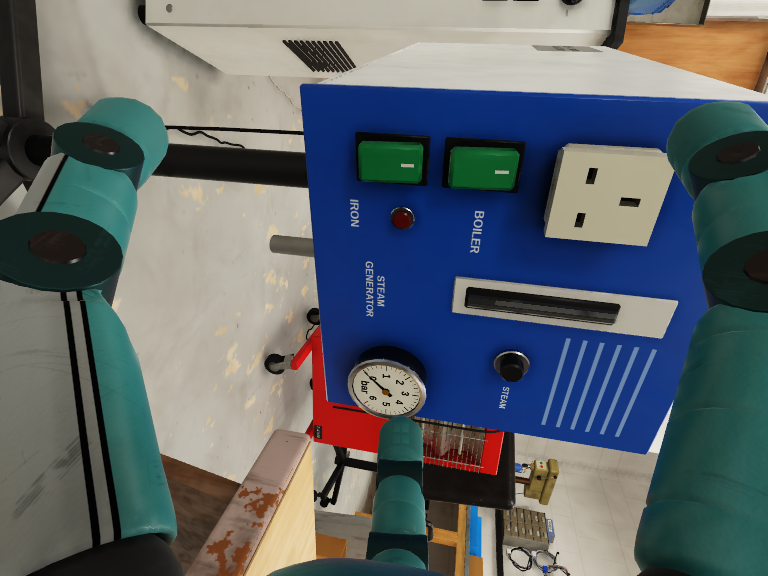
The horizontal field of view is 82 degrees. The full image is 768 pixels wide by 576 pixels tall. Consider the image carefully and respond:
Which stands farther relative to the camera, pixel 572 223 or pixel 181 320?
pixel 181 320

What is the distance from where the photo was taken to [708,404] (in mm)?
57

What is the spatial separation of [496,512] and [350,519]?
127.69 inches

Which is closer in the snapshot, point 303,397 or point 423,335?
point 423,335

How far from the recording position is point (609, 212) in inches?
8.65

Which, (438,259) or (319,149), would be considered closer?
(319,149)

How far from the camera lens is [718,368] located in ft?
0.194

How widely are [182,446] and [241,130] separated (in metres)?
0.875

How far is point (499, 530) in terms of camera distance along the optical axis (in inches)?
187.68

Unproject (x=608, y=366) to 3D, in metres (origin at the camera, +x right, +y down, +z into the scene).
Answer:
(0.149, 0.052, 0.291)

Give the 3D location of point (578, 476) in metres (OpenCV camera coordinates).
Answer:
(2.459, 2.384, 5.550)

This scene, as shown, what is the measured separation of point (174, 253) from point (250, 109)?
54.4 centimetres

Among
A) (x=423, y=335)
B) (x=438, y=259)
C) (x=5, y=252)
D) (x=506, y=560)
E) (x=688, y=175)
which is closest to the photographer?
(x=5, y=252)

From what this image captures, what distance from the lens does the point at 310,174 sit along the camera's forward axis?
0.263 metres

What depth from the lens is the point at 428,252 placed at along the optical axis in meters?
0.275

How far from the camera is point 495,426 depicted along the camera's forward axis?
34.2 cm

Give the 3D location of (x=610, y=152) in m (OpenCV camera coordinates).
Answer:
(0.107, -0.064, 0.208)

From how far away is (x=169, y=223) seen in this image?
3.390 ft

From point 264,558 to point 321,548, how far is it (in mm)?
1684

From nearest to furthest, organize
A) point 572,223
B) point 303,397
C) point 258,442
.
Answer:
point 572,223 < point 258,442 < point 303,397

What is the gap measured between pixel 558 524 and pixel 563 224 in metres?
5.715

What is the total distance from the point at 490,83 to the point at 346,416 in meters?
1.707

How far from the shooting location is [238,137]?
50.68 inches
